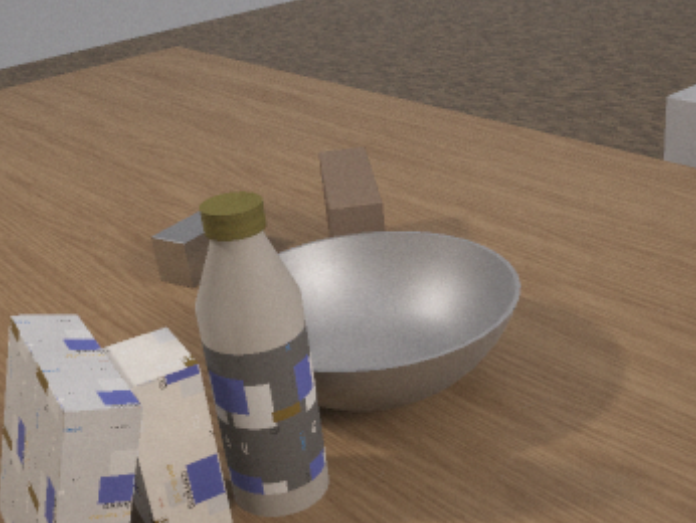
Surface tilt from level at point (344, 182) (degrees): 0
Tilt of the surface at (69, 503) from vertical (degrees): 0
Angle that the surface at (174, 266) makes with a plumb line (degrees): 0
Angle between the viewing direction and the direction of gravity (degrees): 66
